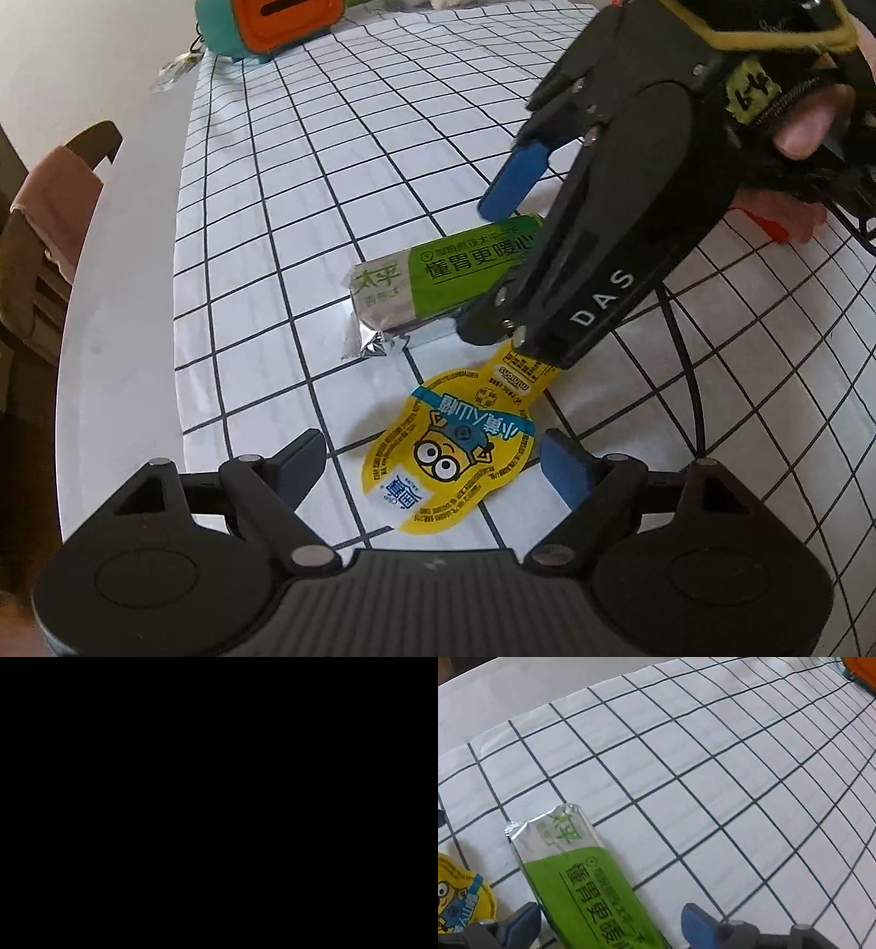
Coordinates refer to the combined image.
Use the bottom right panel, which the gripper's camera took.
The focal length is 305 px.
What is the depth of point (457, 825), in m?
0.188
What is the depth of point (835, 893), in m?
0.177
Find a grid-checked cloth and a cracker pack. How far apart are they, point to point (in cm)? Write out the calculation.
Grid-checked cloth: at (720, 755), depth ≈ 22.3 cm
Cracker pack: at (594, 898), depth ≈ 15.2 cm
Gap in the image plane ≈ 13.4 cm
Depth gap = 22.3 - 15.2 = 7.1 cm
Total distance = √(gap in the image plane² + depth gap²) = √(13.4² + 7.1²) = 15.2 cm
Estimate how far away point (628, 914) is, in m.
0.149
